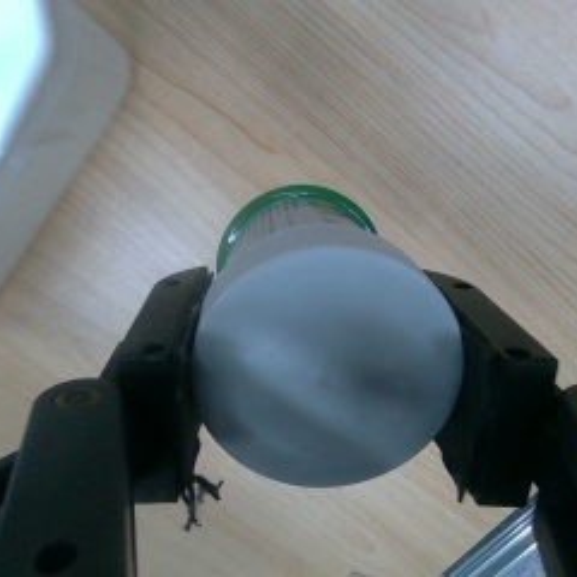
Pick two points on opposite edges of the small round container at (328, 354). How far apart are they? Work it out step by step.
Actual span ≈ 4.1 cm
Edge pixels: (221, 445), (403, 256)
Apparent span = √((403 − 221)² + (445 − 256)²) = 262 px
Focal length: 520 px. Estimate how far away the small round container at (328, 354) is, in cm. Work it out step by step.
Depth = focal length × actual span / apparent span = 520 × 4.1 / 262 = 8.1 cm
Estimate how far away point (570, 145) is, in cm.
22.8
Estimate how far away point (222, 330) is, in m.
0.080
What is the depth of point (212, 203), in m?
0.234
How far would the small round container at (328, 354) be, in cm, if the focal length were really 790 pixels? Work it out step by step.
Depth = focal length × actual span / apparent span = 790 × 4.1 / 262 = 12.4 cm
